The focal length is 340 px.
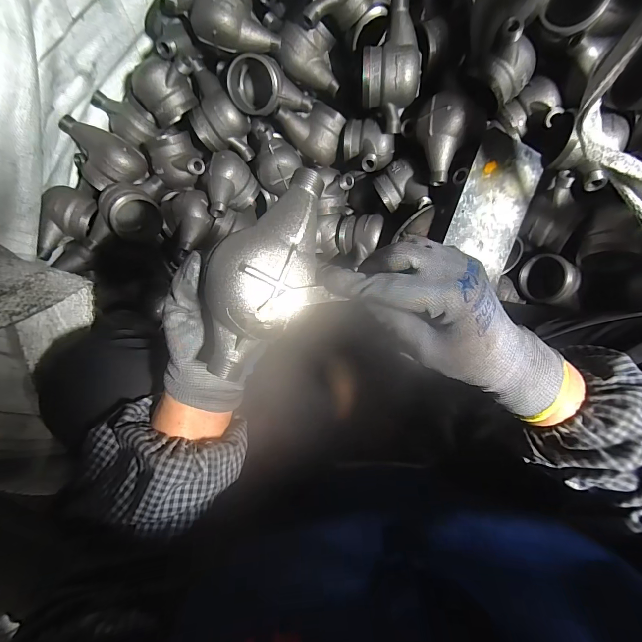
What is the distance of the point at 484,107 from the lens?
0.490 meters

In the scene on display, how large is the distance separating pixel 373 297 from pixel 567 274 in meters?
0.445

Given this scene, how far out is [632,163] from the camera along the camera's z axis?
13.28 inches

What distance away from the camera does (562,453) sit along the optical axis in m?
0.225

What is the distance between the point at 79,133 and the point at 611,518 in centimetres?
75.7

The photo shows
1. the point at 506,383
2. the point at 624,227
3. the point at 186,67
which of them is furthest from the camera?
the point at 186,67

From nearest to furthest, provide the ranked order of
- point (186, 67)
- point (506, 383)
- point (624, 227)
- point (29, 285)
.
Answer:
point (506, 383) < point (29, 285) < point (624, 227) < point (186, 67)

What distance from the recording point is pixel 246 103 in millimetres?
567

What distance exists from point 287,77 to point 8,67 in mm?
358

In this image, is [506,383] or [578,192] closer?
[506,383]

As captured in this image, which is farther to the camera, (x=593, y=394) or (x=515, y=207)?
(x=515, y=207)

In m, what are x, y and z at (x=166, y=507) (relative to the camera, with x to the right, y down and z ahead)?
(-0.112, 0.135, 0.246)

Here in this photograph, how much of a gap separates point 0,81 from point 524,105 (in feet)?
2.115

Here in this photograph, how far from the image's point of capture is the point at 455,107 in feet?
1.522

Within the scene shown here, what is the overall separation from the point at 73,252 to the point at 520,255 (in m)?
0.767

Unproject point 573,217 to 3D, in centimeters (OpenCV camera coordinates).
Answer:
(35.8, -14.6, 48.1)

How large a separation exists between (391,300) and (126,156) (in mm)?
540

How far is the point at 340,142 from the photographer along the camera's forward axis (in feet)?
1.861

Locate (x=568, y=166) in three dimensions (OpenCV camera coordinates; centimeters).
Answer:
(34.5, -21.5, 47.3)

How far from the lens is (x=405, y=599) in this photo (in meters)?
0.187

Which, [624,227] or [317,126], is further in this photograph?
[317,126]

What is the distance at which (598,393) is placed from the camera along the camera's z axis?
0.229 m

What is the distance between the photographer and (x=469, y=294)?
0.650ft
